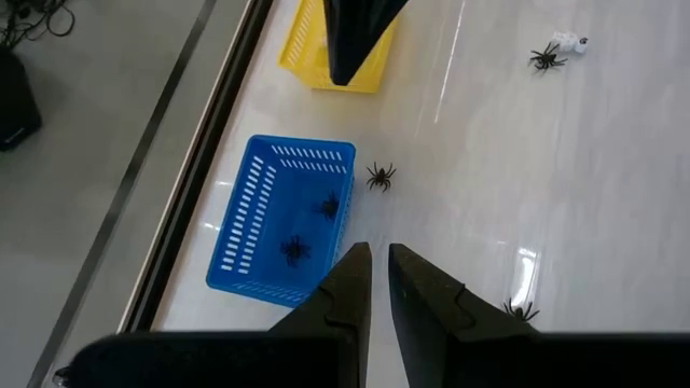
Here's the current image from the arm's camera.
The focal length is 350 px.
Because of the black spider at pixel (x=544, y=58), which side of the frame is the safe lane, right or left?
A) left
B) right
A
Would shifting the gripper to the right, as the camera sees it, shrink its sideways misalignment with the black spider?
A) no
B) yes
B
